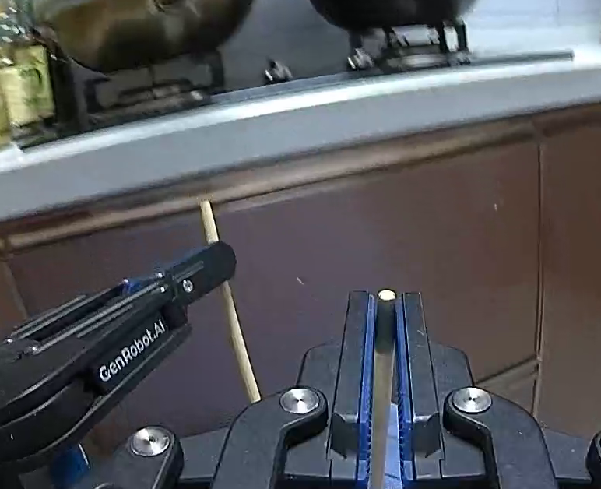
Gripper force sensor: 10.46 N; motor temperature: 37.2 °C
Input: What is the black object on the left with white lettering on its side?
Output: It is a robotic gripper labelled GenRobot.AI.
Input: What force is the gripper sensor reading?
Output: The gripper force sensor reads 10.46 N.
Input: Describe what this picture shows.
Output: Two black grippers each hold a thin light-coloured stick in front of brown kitchen cabinets, with a counter and pans on a stove above.
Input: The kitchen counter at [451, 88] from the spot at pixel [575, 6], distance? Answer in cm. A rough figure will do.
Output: 97 cm
